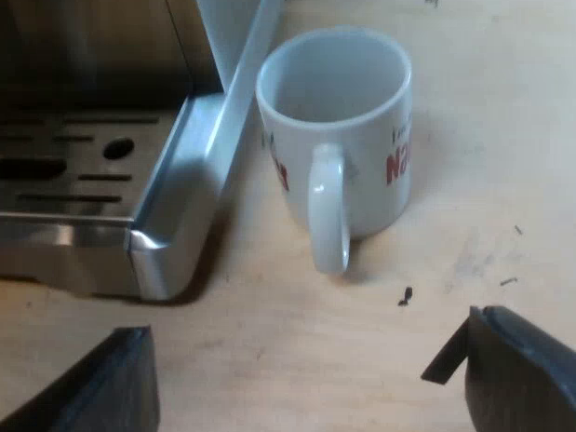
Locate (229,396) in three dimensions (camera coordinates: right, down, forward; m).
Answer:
(-0.030, 0.092, 0.291)

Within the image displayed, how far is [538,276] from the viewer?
0.31 meters

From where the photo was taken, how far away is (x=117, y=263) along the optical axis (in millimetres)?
306

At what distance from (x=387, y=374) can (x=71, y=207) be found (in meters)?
0.19

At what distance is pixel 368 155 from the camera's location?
0.29 meters

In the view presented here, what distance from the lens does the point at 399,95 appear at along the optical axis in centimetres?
27.8

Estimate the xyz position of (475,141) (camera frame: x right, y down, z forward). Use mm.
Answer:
(125, -50, 378)

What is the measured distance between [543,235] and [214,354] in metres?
0.20

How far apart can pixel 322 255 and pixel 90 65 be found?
204 mm

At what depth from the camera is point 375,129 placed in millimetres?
279

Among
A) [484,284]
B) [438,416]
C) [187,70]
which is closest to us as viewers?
[438,416]

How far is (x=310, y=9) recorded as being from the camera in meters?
0.51

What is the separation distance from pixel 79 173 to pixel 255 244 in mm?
110

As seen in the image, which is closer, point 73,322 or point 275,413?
point 275,413

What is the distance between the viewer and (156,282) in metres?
0.31

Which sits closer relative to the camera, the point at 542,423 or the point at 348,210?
the point at 542,423

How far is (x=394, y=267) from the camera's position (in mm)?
325

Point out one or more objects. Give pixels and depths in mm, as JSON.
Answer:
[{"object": "drip tray", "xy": [76, 172], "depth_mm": 333}, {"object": "mug", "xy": [337, 125], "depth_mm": 274}]
